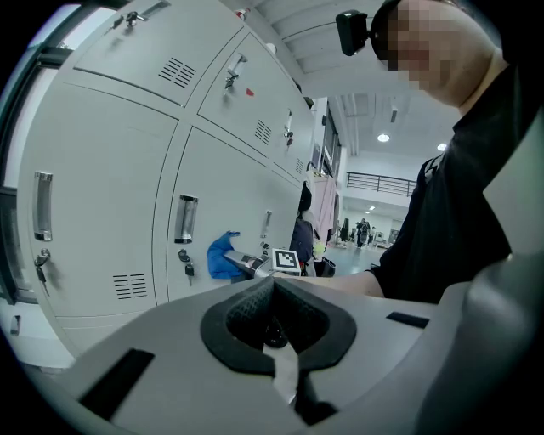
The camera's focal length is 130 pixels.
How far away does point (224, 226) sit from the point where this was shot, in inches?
It's 13.3 in away.
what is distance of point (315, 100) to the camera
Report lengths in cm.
About 177.4 cm.
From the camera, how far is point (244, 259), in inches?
Its depth is about 11.3 in.
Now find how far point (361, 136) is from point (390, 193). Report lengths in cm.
I'd say 256.2 cm.
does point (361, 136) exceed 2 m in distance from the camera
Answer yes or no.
Yes
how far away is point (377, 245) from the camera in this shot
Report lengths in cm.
Looks like 445.6 cm.
